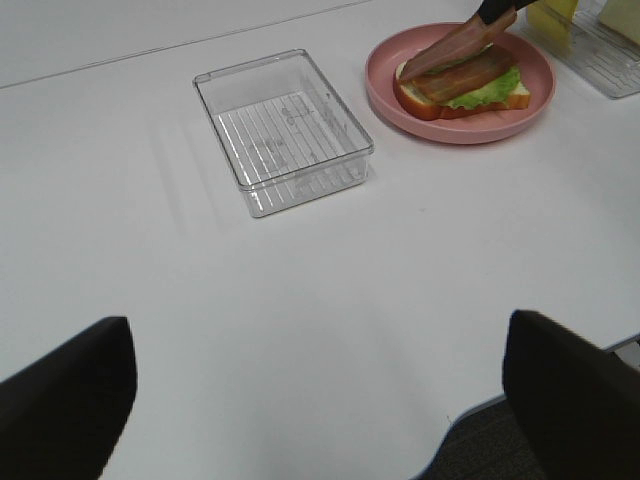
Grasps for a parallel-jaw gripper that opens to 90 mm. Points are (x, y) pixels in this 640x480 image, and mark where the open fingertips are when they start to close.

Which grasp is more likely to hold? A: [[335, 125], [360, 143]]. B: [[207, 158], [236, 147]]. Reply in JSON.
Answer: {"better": "B", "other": "too_narrow"}

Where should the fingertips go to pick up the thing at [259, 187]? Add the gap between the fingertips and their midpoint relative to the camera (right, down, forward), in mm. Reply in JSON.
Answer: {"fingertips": [[306, 108], [347, 103]], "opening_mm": 46, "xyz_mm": [10, -124, 546]}

